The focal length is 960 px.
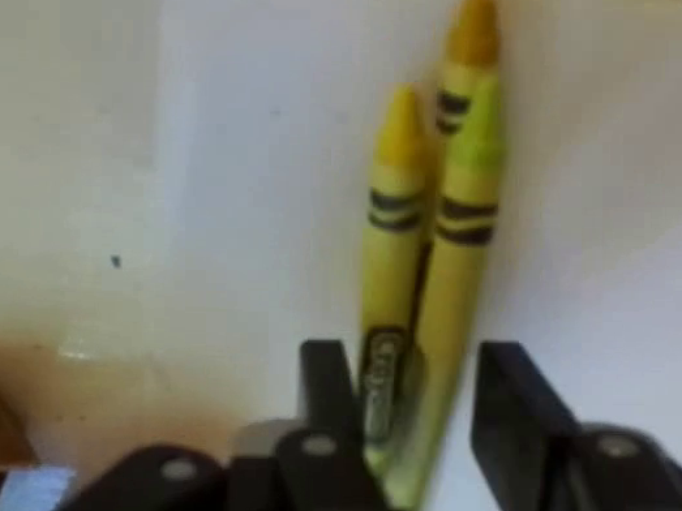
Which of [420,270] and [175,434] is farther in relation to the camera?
[175,434]

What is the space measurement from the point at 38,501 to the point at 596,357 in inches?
4.67

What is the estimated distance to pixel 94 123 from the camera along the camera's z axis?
15.3 centimetres

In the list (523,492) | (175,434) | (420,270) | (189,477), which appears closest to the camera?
(189,477)

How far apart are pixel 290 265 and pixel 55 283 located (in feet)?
0.139

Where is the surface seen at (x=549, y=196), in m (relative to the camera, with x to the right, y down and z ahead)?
(0.035, -0.010, 0.170)

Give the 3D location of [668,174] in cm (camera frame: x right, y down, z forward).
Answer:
(5.5, -1.4, 17.0)

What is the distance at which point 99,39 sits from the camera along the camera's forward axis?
14.5cm

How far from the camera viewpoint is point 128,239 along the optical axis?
6.50 inches

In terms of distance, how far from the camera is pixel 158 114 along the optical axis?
153 millimetres

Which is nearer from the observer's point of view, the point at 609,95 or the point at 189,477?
the point at 189,477

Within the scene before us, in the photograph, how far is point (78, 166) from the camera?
0.156 metres

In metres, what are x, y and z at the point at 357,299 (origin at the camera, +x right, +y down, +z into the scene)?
(0.003, 0.008, 0.178)

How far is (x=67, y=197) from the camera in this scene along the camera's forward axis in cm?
15.9

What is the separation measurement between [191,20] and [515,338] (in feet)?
0.285

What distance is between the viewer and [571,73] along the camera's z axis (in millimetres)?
158

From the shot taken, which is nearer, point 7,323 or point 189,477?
point 189,477

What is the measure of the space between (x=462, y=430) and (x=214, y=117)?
0.087 meters

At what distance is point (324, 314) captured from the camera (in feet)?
0.587

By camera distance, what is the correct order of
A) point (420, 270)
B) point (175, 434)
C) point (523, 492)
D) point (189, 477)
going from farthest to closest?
point (175, 434) → point (420, 270) → point (523, 492) → point (189, 477)

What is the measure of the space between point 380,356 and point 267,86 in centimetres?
5.4

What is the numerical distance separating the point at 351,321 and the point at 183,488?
0.072 meters

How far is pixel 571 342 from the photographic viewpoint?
18.9 cm
